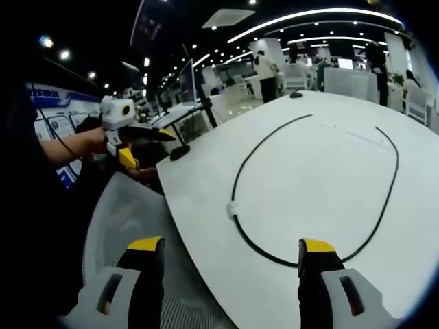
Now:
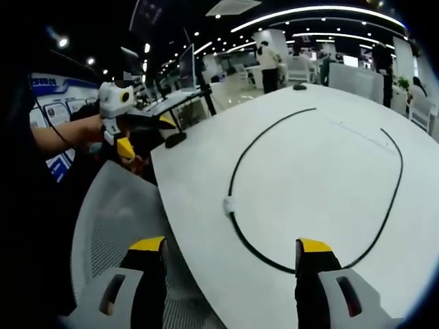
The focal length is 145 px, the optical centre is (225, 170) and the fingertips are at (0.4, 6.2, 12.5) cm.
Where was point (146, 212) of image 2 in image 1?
[155, 219]
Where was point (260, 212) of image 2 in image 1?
[261, 213]
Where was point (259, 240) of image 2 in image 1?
[262, 240]
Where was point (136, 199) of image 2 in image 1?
[145, 207]
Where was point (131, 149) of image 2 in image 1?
[132, 158]
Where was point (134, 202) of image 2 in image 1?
[144, 210]
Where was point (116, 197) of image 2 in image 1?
[127, 206]
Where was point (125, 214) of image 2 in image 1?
[136, 222]
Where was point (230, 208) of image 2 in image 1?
[233, 212]
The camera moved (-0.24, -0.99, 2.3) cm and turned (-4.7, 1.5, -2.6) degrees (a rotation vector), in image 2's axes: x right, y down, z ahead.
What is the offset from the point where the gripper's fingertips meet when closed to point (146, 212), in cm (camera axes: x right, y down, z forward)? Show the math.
In image 1: (155, 219)
Lens distortion: too large to triangulate
Depth ≈ 28.3 cm
Right of the camera ≈ -17.9 cm
Down from the camera ≈ 9.5 cm
From the fingertips = (right, down, depth) - fingertips = (-17.9, 9.5, 28.3) - (0.4, 6.2, 12.5) = (-18.3, 3.3, 15.8) cm
Between the fingers? no
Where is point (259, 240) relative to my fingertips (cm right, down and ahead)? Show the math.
In image 1: (262, 240)
Lens distortion: significant, but it mostly cancels in the depth
Without the rotation = (262, 240) rotated by (4.7, -1.5, 2.6) degrees = (254, 227)
Parallax in y = 227 - 240 = -13 px
Pixels from centre = 227 - 170 = 57 px
Depth = (focal length × move down - pixels from centre × move ahead) / parallax = (145 × (-0.99) - 57 × 2.3) / (-13) = (-143.55 - 131.1) / (-13) = -274.65 / (-13) = 21.1 cm
Right of the camera ≈ 5.5 cm
Down from the camera ≈ 11.4 cm
From the fingertips = (right, down, depth) - fingertips = (5.5, 11.4, 21.1) - (0.4, 6.2, 12.5) = (5.1, 5.2, 8.6) cm
Between the fingers? no
